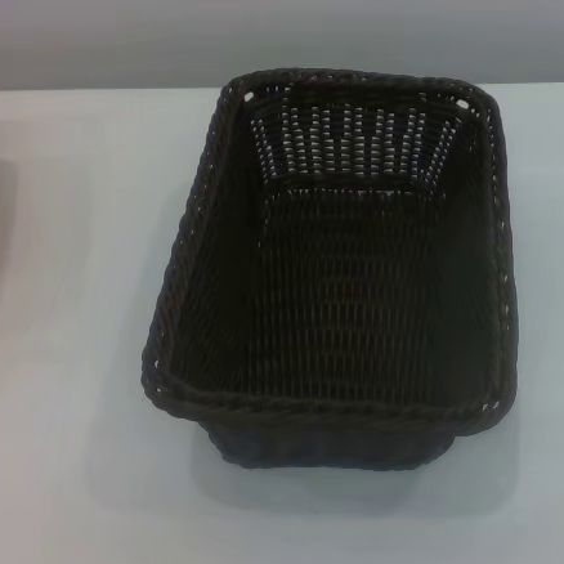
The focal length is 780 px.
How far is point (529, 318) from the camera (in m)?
0.56
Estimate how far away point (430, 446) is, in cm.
43.2
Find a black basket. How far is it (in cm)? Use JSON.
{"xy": [339, 264], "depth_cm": 57.4}
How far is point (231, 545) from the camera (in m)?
0.45
